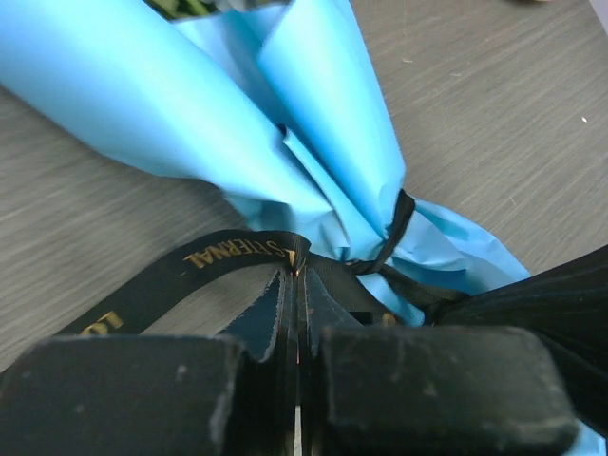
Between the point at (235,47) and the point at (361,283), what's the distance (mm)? About 120 mm apart.
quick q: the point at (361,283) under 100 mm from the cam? no
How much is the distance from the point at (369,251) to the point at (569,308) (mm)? 83 mm
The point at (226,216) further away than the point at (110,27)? yes
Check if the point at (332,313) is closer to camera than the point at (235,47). yes
